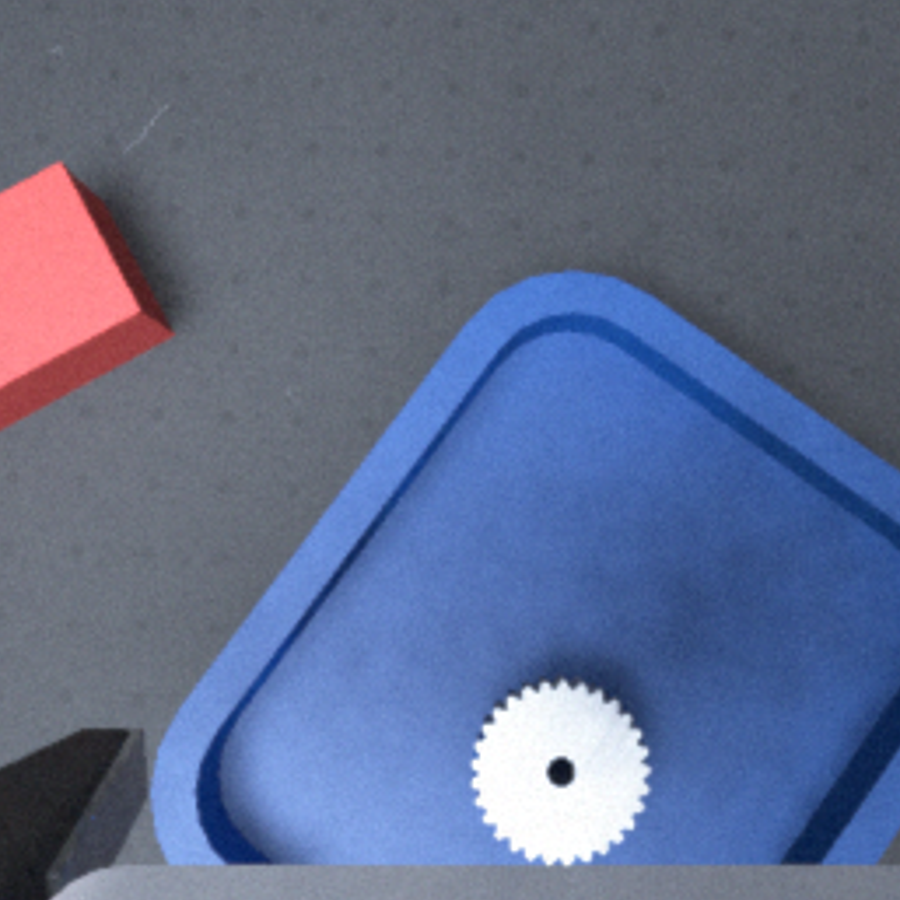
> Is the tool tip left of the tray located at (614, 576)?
yes
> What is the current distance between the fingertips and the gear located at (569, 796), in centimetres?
7.6cm
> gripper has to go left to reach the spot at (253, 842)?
yes
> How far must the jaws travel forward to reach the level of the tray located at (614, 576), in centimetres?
8.9cm
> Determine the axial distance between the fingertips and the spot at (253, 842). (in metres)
0.073m
